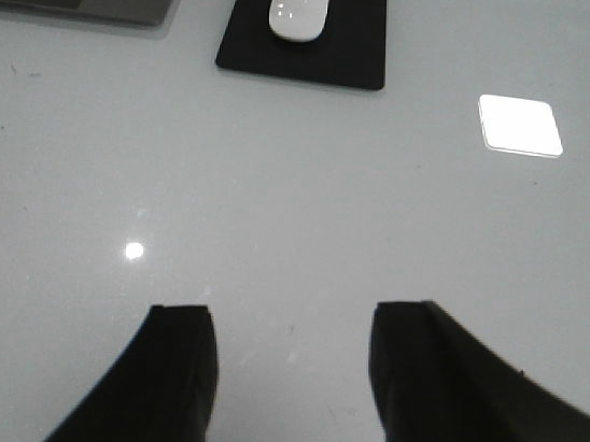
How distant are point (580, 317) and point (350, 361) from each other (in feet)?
0.554

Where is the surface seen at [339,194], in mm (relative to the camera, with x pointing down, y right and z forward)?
(-22, 36, 424)

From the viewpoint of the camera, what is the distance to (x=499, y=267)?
1.308 feet

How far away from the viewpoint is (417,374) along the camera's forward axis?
94 millimetres

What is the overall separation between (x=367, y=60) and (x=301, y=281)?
0.856 ft

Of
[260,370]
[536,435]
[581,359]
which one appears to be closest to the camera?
[536,435]

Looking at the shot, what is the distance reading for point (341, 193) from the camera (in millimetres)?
425

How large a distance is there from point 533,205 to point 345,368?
21.4 centimetres

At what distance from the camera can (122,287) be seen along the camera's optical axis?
1.176ft

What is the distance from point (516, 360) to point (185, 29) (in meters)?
0.420

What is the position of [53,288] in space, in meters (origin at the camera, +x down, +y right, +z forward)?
(0.045, -0.161, 0.353)

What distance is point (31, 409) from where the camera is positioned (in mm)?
309

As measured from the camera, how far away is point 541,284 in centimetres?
39.3

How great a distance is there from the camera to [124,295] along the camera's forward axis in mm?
355

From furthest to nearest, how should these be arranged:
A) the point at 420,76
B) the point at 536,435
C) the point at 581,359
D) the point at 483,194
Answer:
the point at 420,76 > the point at 483,194 > the point at 581,359 > the point at 536,435

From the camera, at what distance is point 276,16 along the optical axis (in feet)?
1.717

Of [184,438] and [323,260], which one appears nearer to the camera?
[184,438]

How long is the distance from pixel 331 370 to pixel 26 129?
31.1 cm

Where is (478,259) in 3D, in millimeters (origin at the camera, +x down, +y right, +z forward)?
(29, 136, 401)

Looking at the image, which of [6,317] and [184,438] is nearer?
[184,438]

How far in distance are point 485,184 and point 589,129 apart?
0.449 ft

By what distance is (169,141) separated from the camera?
17.32 inches
